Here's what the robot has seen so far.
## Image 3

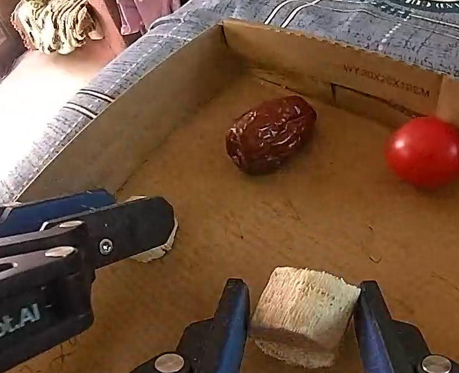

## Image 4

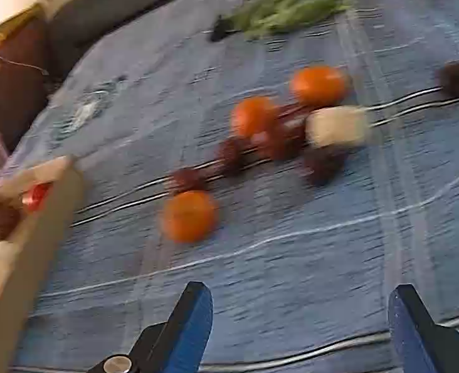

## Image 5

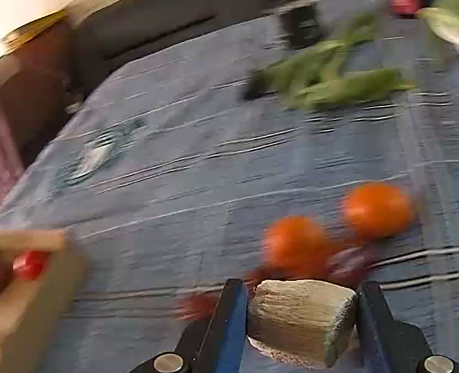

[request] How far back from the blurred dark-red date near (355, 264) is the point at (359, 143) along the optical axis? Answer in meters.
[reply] Around 0.094 metres.
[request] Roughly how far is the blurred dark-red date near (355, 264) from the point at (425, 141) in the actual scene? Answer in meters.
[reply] Around 0.121 metres.
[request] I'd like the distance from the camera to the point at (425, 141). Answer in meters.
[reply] Around 0.245 metres.
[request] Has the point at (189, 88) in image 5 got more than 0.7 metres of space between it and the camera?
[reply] No.
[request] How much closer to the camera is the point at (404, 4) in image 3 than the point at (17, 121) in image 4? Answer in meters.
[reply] 1.342 metres.
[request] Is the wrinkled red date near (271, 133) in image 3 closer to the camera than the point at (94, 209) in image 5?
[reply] Yes.
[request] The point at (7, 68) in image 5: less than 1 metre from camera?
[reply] No.
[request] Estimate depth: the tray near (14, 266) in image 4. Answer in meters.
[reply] Around 0.268 metres.
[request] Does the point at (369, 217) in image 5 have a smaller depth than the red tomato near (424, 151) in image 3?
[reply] No.
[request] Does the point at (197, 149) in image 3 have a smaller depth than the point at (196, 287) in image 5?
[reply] Yes.
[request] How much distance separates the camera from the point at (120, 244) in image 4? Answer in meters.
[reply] Around 0.279 metres.
